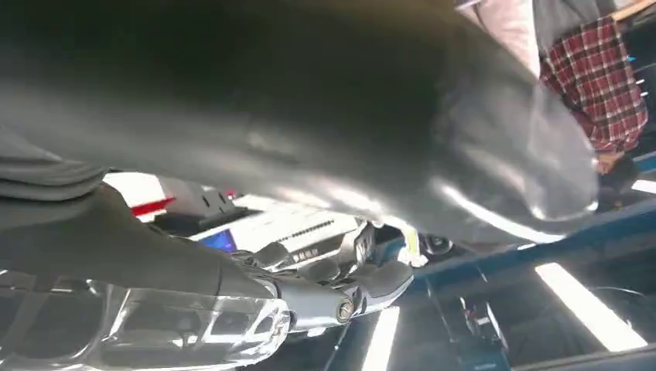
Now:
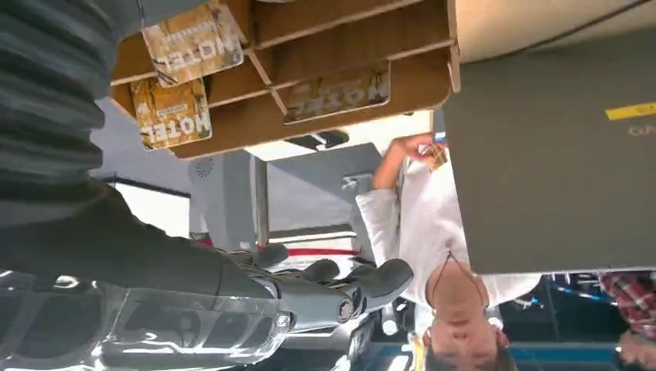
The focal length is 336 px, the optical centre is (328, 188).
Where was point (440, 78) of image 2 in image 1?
out of view
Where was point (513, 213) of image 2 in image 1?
out of view
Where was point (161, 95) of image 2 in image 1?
out of view
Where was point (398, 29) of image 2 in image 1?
out of view
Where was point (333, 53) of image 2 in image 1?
out of view
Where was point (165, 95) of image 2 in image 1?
out of view
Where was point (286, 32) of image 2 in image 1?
out of view
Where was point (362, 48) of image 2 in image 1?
out of view
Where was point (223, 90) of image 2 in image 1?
out of view
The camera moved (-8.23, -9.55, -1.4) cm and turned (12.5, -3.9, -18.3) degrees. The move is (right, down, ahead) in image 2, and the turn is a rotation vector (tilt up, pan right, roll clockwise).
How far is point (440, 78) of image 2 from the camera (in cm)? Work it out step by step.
In image 1: out of view, so can't triangulate
Depth by eye ≈ 17.3 cm
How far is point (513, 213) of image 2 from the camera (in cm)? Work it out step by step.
In image 1: out of view, so can't triangulate
Depth by eye ≈ 27.1 cm
